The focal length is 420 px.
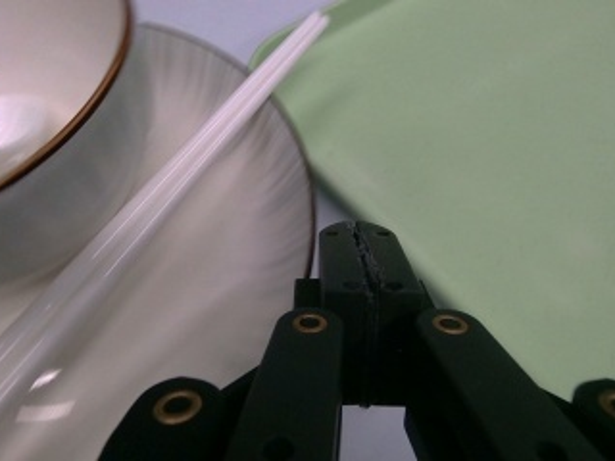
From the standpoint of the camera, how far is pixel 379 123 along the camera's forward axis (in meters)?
0.18

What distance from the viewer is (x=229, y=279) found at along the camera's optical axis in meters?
0.14

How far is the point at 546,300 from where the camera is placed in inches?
5.69

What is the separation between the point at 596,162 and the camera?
172mm

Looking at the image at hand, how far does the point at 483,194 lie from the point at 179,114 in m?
0.12

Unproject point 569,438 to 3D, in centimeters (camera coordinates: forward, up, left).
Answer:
(4.7, -2.4, -3.0)

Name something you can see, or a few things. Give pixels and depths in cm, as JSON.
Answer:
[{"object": "white plate", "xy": [227, 252], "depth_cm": 14.4}, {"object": "green tray", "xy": [533, 173], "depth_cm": 16.9}, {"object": "white bowl", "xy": [8, 125], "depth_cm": 15.3}]

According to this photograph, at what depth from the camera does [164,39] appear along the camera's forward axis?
6.30 inches

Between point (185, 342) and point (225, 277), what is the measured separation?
24 mm

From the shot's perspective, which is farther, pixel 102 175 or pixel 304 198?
pixel 304 198

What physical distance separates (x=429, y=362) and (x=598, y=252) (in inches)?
5.02

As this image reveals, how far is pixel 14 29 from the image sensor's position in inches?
5.37

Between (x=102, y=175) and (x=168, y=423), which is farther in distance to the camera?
(x=102, y=175)

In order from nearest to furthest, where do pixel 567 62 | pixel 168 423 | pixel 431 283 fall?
pixel 168 423 → pixel 431 283 → pixel 567 62

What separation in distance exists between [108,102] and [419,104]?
5.31 inches

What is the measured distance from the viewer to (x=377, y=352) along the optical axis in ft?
0.26

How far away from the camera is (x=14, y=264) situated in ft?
0.31

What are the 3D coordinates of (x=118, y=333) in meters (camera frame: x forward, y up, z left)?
(0.133, -0.033, 0.060)
